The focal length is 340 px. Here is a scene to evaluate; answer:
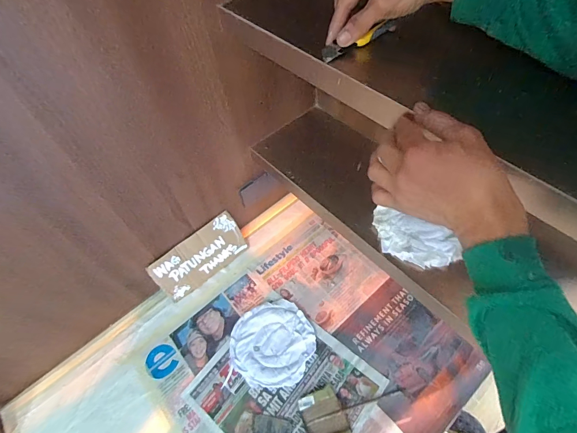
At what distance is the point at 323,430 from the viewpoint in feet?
2.180

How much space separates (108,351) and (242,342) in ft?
0.991

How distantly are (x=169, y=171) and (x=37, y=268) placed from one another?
0.274 meters

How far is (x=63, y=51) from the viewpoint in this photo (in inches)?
16.54

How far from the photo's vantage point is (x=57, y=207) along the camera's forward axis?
53.5cm

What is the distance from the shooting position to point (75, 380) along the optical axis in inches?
29.07

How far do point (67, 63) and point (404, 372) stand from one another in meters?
0.799

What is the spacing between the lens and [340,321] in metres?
0.788

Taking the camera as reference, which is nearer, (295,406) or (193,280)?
(295,406)

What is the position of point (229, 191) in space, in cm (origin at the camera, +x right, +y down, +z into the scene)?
(-14.2, -6.0, 82.0)

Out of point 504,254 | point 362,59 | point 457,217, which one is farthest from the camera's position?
point 362,59

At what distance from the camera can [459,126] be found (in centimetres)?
29.9

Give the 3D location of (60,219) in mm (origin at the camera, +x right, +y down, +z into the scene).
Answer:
(-367, 5, 549)

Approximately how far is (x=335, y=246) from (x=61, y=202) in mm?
602

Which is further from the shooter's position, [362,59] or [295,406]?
[295,406]

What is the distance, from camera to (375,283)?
0.828 meters

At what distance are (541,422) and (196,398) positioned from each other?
0.657 metres

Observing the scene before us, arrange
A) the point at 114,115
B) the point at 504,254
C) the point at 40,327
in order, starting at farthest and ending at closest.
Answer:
the point at 40,327 > the point at 114,115 > the point at 504,254

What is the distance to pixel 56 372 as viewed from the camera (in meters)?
0.747

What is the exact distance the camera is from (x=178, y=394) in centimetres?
72.8

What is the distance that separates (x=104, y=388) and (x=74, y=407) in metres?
0.065

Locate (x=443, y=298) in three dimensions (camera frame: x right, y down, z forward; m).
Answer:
(0.249, 0.131, 0.549)

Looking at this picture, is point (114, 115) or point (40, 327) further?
point (40, 327)
